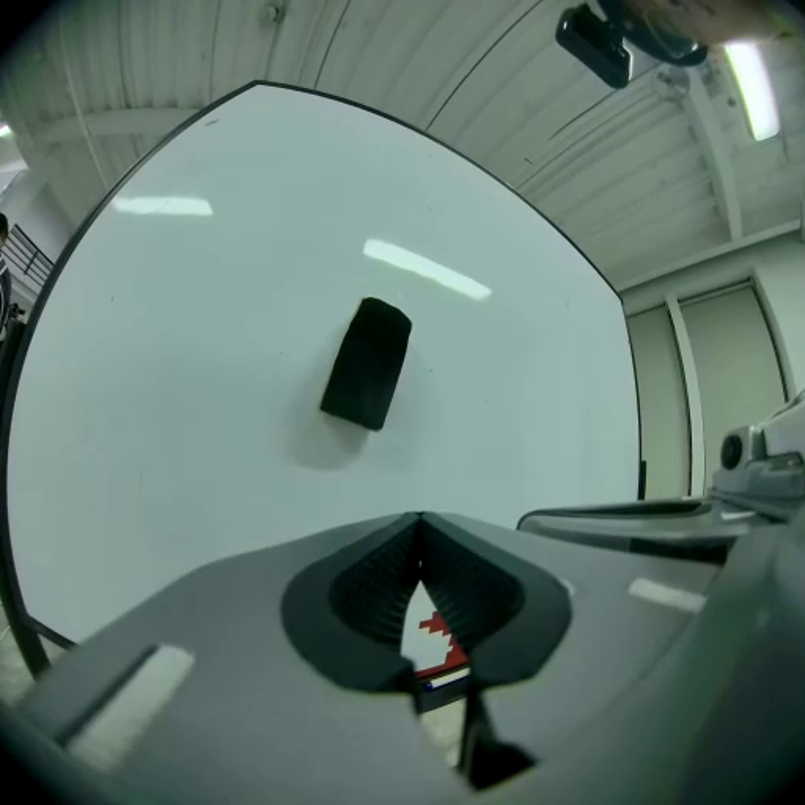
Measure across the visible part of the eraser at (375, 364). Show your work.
True size ≈ 5.6 cm
Endpoints: (338, 352), (400, 373)
Size in the image = √((400 − 338)² + (373 − 352)²) = 65 px
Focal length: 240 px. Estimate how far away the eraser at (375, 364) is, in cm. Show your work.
Distance = focal length × true size / size in the image = 240 × 5.6 / 65 = 20.7 cm
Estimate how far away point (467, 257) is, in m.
0.297
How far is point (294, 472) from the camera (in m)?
0.169
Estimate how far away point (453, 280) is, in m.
0.276
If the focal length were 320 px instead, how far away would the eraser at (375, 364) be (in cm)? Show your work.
Distance = focal length × true size / size in the image = 320 × 5.6 / 65 = 27.6 cm
